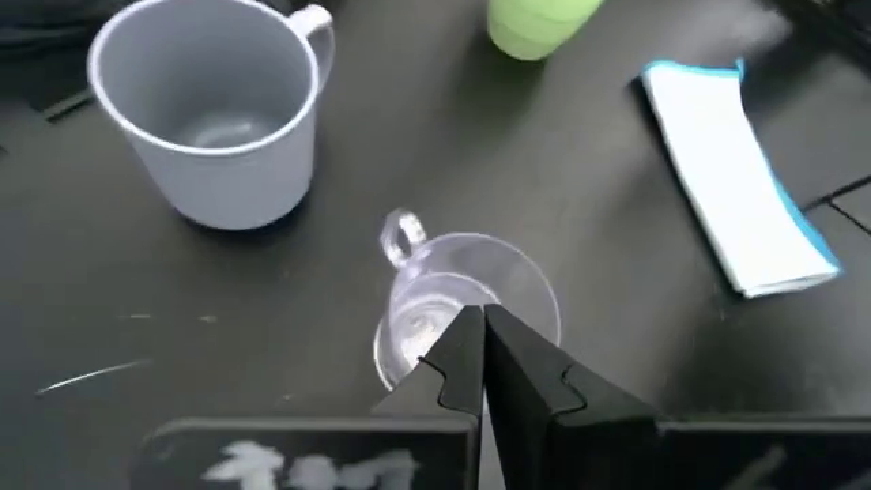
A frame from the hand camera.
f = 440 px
A tray lid slides in from the camera's right side. Which is hidden first: the green mug or the handle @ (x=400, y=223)? the green mug
Which way would a fan aimed from the handle at the green mug push the air, left or right as seen by the camera? right
